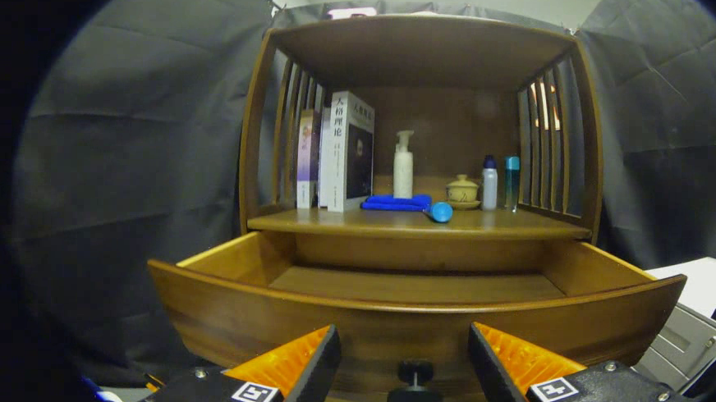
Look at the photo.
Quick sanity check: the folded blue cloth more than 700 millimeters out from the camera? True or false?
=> False
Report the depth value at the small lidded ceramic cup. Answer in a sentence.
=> It's about 523 millimeters away.
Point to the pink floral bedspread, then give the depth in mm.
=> The camera can't see the pink floral bedspread from here.
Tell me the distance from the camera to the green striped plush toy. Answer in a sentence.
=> I don't see a green striped plush toy.
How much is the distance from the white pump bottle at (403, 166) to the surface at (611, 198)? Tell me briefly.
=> Roughly 984 millimeters.
